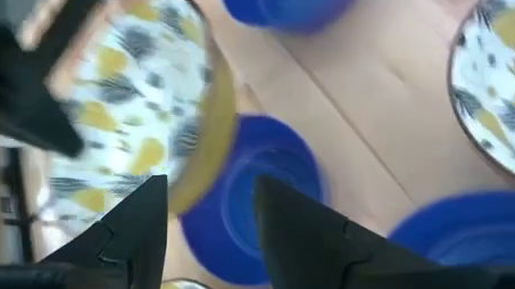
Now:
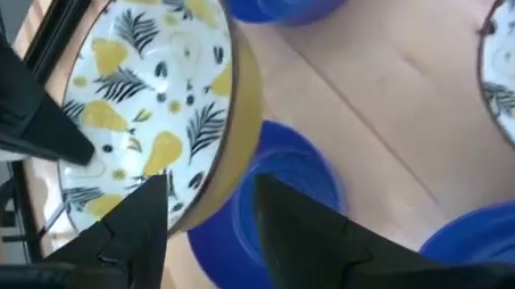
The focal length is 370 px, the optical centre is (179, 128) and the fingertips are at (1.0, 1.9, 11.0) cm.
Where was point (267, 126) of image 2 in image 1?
[262, 120]
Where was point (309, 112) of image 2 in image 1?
[300, 110]
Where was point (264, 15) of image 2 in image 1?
[265, 20]
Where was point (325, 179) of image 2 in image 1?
[311, 172]
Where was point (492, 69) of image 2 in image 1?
[460, 75]
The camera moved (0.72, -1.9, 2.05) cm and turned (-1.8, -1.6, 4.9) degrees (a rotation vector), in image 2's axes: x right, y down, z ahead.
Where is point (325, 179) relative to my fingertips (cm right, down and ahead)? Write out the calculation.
In image 1: (311, 172)
Lens distortion: small
With the camera's turn undone = (311, 172) rotated by (1.8, 1.6, -4.9) degrees = (325, 149)
Parallax in y = 149 - 179 = -30 px
Pixels from centre = 149 - 128 = 21 px
Depth = (focal length * move down - pixels from centre * move ahead) / parallax = (370 * (-1.9) - 21 * 2.05) / (-30) = (-703 - 43.05) / (-30) = -746.05 / (-30) = 24.9 cm
Right of the camera = (x - centre x) * depth / focal length = (325 - 179) * 24.9 / 370 = 9.8 cm
Down from the camera = (y - centre y) * depth / focal length = (179 - 128) * 24.9 / 370 = 3.4 cm
From the fingertips = (right, down, depth) - fingertips = (9.8, 3.4, 24.9) - (1.0, 1.9, 11.0) = (8.8, 1.5, 13.9) cm
Would closing now pinch that exact spot? no
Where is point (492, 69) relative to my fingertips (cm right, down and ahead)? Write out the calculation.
In image 1: (460, 75)
Lens distortion: small
With the camera's turn undone = (460, 75) rotated by (1.8, 1.6, -4.9) degrees = (472, 37)
Parallax in y = 37 - 69 = -32 px
Pixels from centre = 37 - 128 = -91 px
Depth = (focal length * move down - pixels from centre * move ahead) / parallax = (370 * (-1.9) - (-91) * 2.05) / (-32) = (-703 - (-186.55)) / (-32) = -516.45 / (-32) = 16.1 cm
Right of the camera: about 13.9 cm
Down from the camera: about -2.6 cm
From the fingertips = (right, down, depth) - fingertips = (13.9, -2.6, 16.1) - (1.0, 1.9, 11.0) = (12.9, -4.5, 5.1) cm
Would closing now pinch that exact spot? no
